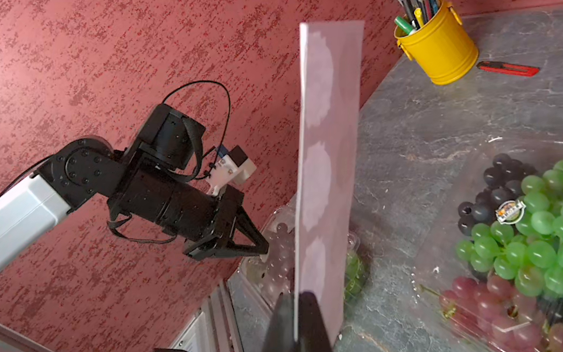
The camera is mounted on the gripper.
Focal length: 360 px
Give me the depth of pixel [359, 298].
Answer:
52.4 centimetres
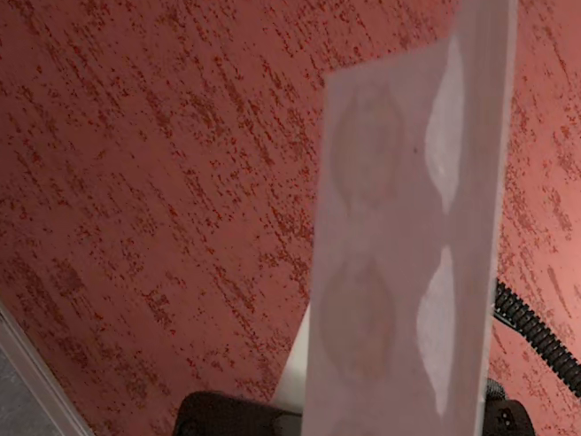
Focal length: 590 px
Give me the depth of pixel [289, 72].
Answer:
68.6 centimetres
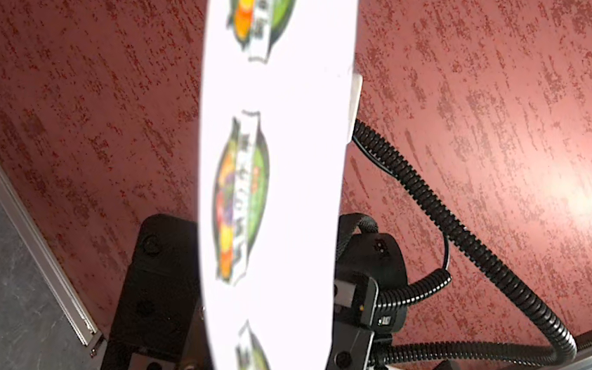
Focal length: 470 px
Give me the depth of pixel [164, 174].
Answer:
71.2 centimetres
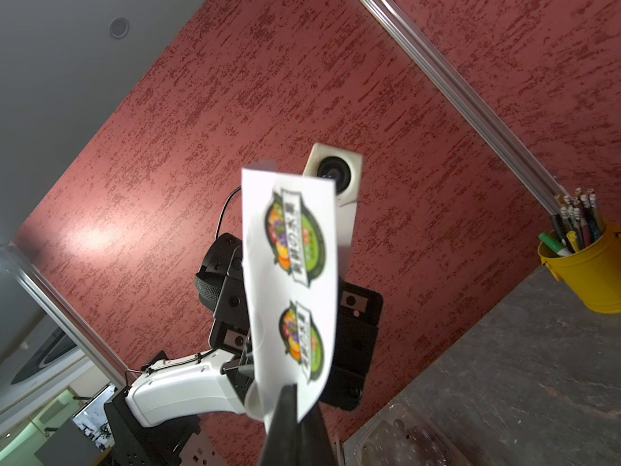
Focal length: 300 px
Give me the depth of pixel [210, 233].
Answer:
72.1 centimetres
